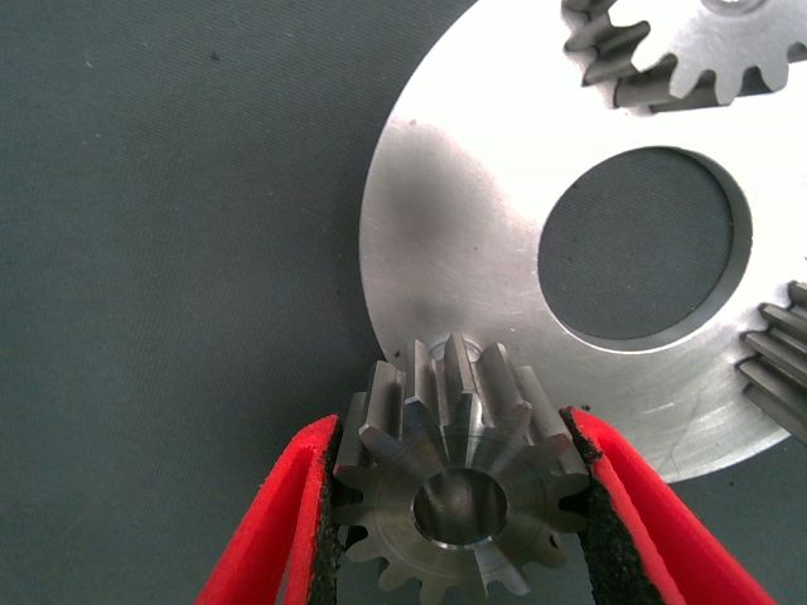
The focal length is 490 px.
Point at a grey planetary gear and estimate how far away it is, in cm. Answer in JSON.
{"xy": [460, 497], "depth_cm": 8.3}
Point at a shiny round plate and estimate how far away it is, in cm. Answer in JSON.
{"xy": [455, 240], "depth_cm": 11.1}
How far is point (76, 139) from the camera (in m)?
0.112
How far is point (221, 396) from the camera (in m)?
0.134
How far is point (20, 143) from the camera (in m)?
0.113
